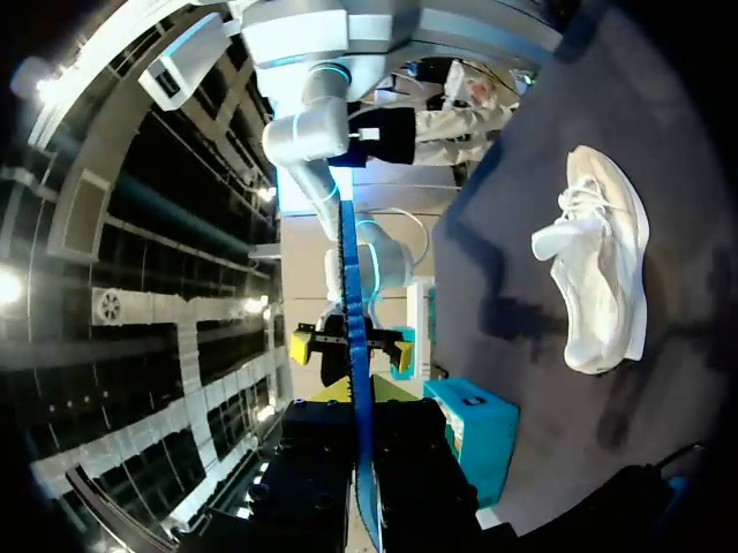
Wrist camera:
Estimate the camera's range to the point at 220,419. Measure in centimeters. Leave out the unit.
448.0

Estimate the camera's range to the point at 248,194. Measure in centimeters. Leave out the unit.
566.0

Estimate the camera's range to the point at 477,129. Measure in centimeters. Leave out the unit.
127.5

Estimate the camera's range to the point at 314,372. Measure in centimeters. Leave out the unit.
242.7

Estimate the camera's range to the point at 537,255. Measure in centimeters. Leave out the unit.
20.9

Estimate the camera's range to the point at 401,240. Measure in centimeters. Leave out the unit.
228.0

